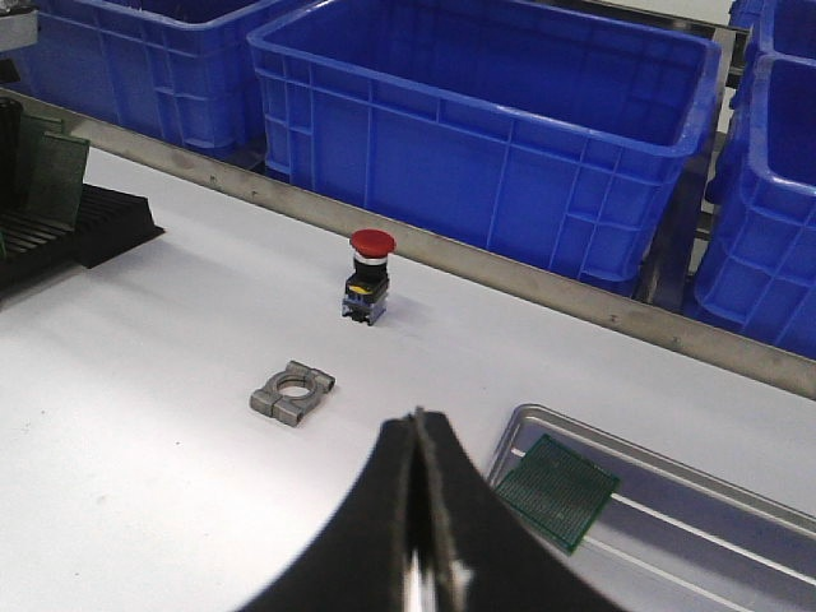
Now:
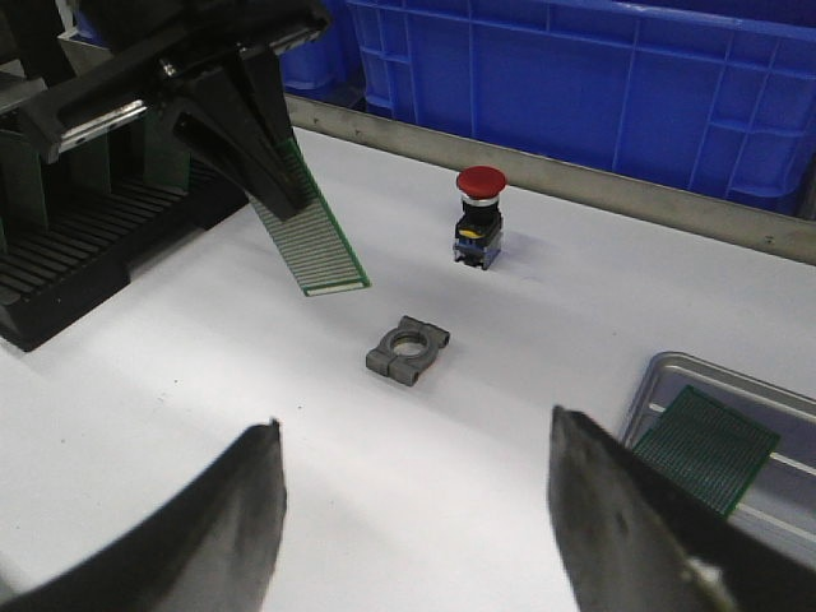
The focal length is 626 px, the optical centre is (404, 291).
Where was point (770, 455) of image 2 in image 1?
[611, 496]
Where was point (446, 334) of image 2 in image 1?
[331, 379]
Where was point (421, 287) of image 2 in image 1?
[309, 337]
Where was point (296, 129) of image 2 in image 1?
[192, 184]
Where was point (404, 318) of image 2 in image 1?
[291, 362]
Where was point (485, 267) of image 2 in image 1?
[370, 323]
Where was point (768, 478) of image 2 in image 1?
[609, 515]
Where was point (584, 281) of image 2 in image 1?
[459, 341]
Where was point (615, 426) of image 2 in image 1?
[482, 466]
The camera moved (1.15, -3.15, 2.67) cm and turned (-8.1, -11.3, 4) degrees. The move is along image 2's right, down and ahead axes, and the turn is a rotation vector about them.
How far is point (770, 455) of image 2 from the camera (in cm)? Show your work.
Match in image 1: (611, 496)
Lens distortion: small
With the camera's turn undone = (611, 496) rotated by (8.1, 11.3, -4) degrees = (761, 396)
Shift in y = 396 − 455 = -59 px
Pixels from centre = 396 − 291 = 105 px
Depth = (focal length × move down − pixels from centre × move ahead) / shift = (626 × (-3.15) − 105 × 2.67) / (-59) = (-1971.9 − 280.35) / (-59) = -2252.25 / (-59) = 38.2 cm
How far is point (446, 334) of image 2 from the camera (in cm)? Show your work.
Match in image 1: (331, 379)
Lens distortion: small
With the camera's turn undone = (331, 379) rotated by (8.1, 11.3, -4) degrees = (458, 290)
Shift in y = 290 − 334 = -44 px
Pixels from centre = 290 − 291 = -1 px
Depth = (focal length × move down − pixels from centre × move ahead) / shift = (626 × (-3.15) − (-1) × 2.67) / (-44) = (-1971.9 − (-2.67)) / (-44) = -1969.23 / (-44) = 44.8 cm
